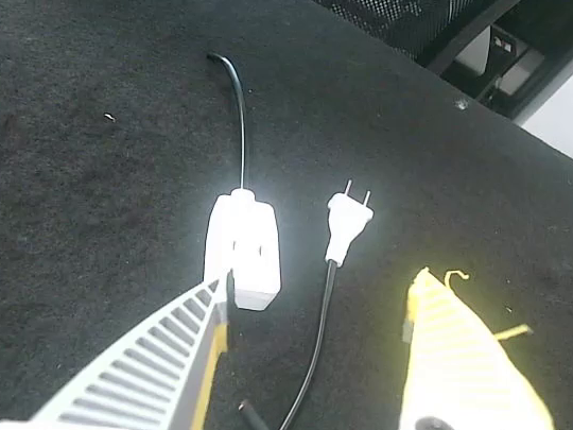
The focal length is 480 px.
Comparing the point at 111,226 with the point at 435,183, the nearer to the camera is the point at 111,226.
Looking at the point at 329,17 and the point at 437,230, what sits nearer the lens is the point at 437,230.
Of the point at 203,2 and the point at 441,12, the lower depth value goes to the point at 203,2.
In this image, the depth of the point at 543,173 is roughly 0.377 m.
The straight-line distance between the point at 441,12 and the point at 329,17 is 0.168 m.
